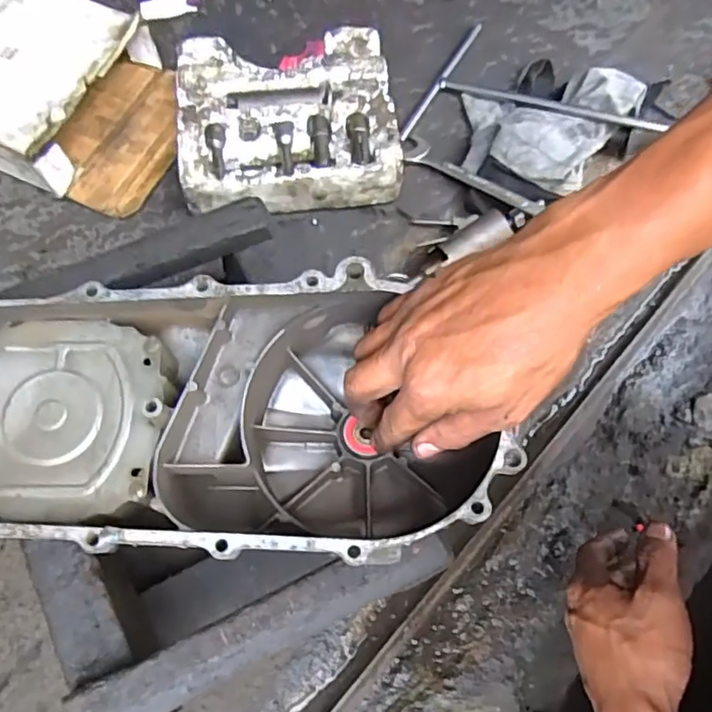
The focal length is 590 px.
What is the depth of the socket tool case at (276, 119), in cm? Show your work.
Opposite edges: (177, 119), (396, 119)
Real span ≈ 22.8 cm
Span in pixels = 396 - 177 = 219 px
Distance = focal length * real span / span in pixels = 590 * 22.8 / 219 = 61.4 cm
